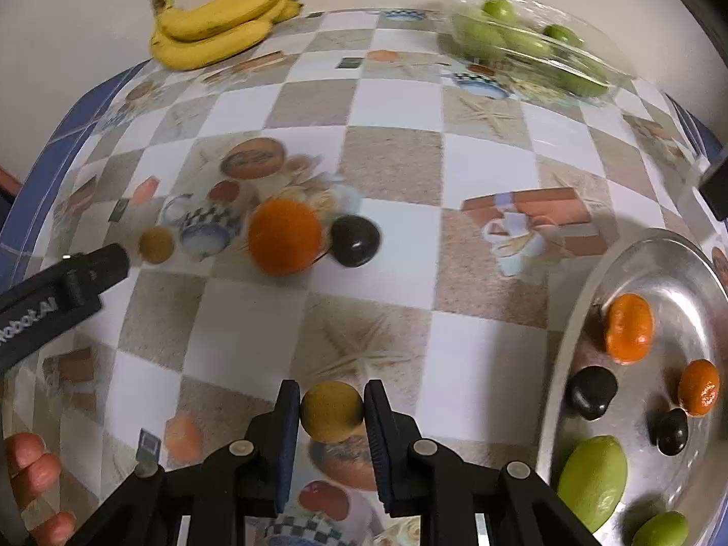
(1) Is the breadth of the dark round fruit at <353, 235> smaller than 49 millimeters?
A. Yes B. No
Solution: A
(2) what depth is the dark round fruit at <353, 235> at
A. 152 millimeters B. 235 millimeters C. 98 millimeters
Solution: A
